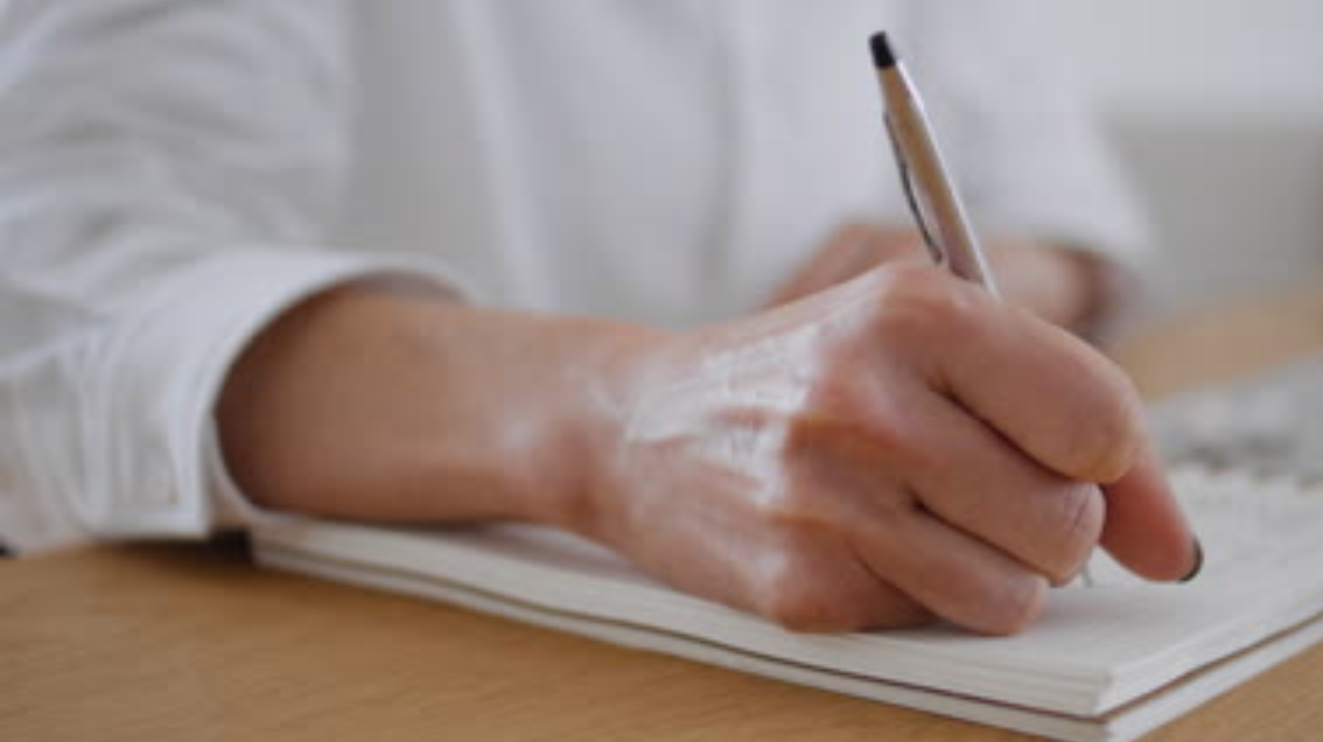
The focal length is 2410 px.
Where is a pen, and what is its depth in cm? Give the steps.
Location: (929, 180)
Edge pixels: (873, 40), (1090, 579)
Size in the image = sqrt((1090 - 873)**2 + (579 - 40)**2) = 581 px
Real size ~ 11.1 cm
Depth = focal length * real size / size in the image = 2410 * 11.1 / 581 = 46.0 cm
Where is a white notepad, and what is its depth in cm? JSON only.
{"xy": [946, 670], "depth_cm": 43.8}
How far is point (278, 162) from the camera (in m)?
0.610
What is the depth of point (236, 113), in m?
0.594
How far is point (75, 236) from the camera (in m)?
0.571
